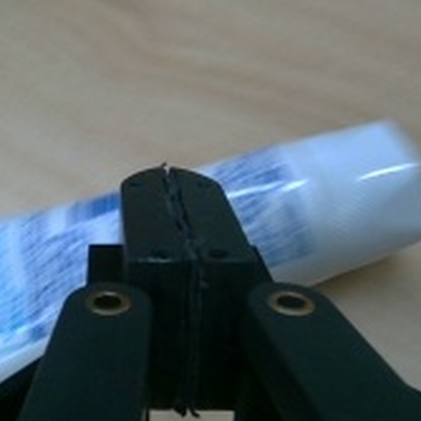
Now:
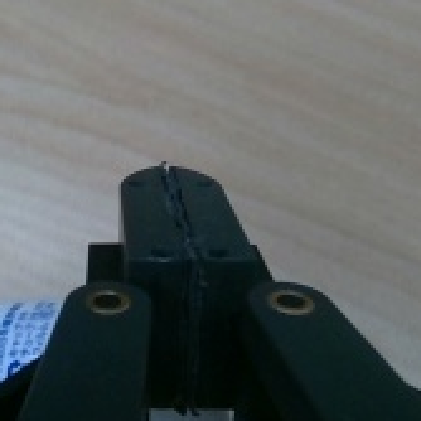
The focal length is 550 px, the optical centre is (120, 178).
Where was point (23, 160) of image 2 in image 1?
[214, 106]
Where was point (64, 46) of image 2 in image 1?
[239, 26]
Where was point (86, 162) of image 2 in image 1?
[266, 109]
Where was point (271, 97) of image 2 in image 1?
[418, 65]
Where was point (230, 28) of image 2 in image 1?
[379, 15]
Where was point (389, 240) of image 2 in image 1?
out of view
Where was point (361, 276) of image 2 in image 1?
out of view
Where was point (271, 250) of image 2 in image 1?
out of view
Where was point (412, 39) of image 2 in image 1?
out of view
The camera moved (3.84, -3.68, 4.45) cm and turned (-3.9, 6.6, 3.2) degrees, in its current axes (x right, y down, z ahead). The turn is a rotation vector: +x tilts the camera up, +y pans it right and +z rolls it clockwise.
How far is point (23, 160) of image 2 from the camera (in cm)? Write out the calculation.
Match in image 1: (214, 106)
Lens distortion: small
With the camera's turn undone = (214, 106) rotated by (3.9, -6.6, -3.2) degrees = (145, 65)
Disparity in x = 145 - 23 = 122 px
Pixels from centre = 145 - 120 = 25 px
Depth = (focal length · move right - pixels from centre · move ahead) / disparity = (550 · 3.84 - 25 · 4.45) / 122 = (2112 - 111.25) / 122 = 2000.75 / 122 = 16.4 cm
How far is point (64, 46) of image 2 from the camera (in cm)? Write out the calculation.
Match in image 1: (239, 26)
Lens distortion: small
With the camera's turn undone = (239, 26) rotated by (3.9, -6.6, -3.2) degrees = (166, -17)
Disparity in x = 166 - 64 = 102 px
Pixels from centre = 166 - 120 = 46 px
Depth = (focal length · move right - pixels from centre · move ahead) / disparity = (550 · 3.84 - 46 · 4.45) / 102 = (2112 - 204.7) / 102 = 1907.3 / 102 = 18.7 cm
